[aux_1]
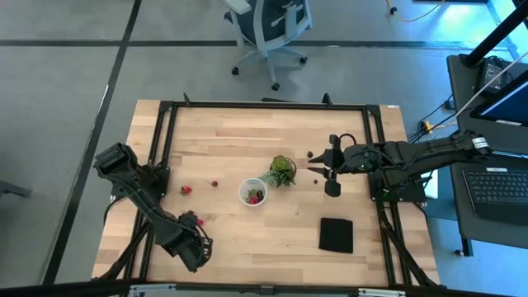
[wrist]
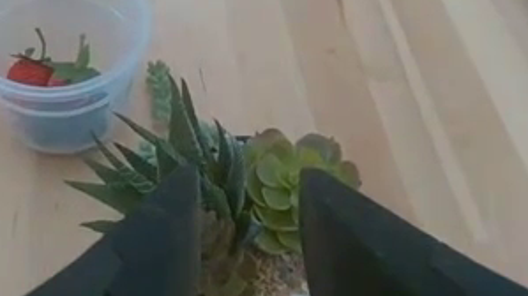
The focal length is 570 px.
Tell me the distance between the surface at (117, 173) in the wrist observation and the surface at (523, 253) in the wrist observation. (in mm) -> 268 millimetres
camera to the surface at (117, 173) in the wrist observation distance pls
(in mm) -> 247 millimetres
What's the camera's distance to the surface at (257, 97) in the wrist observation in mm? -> 406 millimetres
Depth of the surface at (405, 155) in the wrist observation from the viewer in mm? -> 404 millimetres
